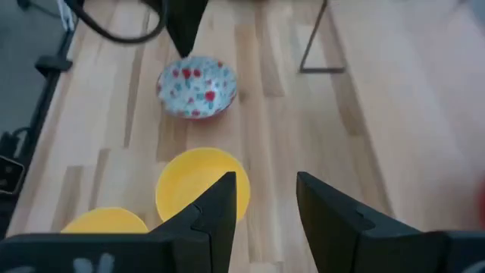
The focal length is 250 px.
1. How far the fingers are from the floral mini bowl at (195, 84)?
31.1 centimetres
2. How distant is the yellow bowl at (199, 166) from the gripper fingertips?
26.0 centimetres
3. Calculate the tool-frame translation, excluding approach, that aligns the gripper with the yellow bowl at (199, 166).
left 7.3 centimetres, down 10.9 centimetres
